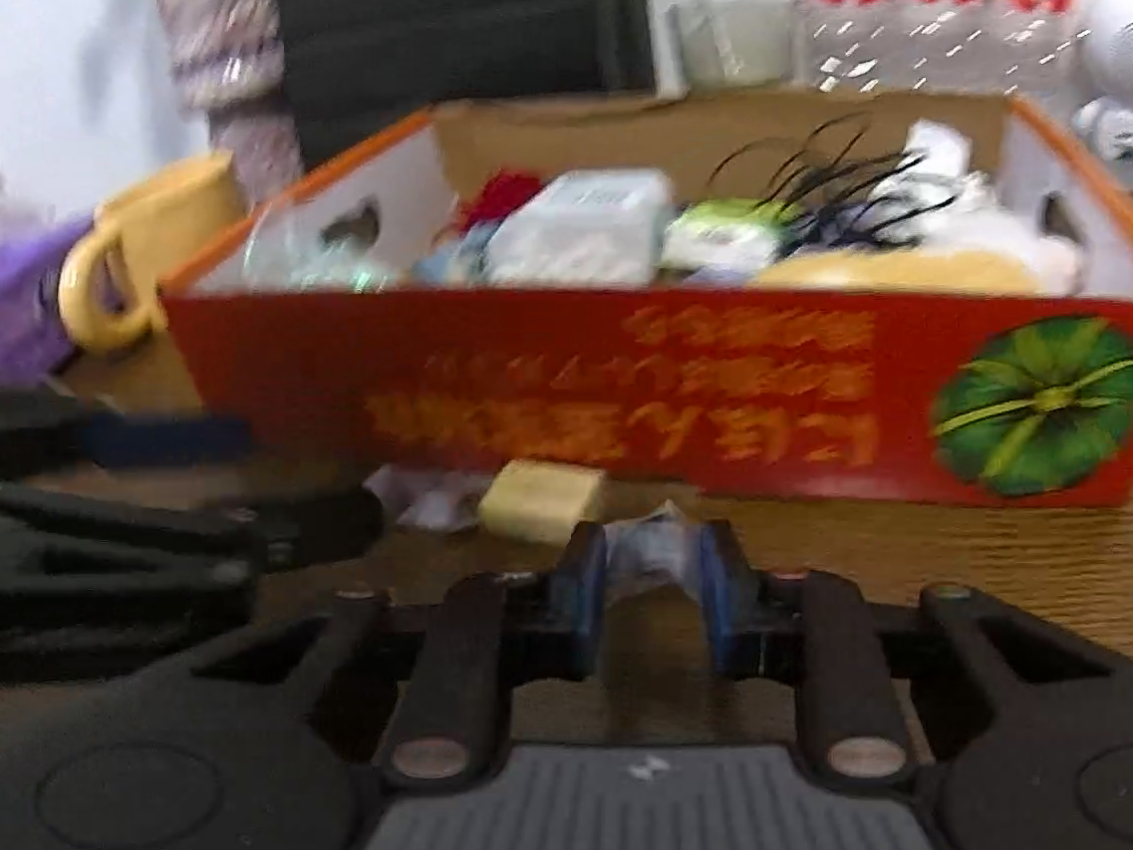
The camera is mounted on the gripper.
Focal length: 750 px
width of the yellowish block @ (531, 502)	3.4 cm.
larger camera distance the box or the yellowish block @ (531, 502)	The yellowish block.
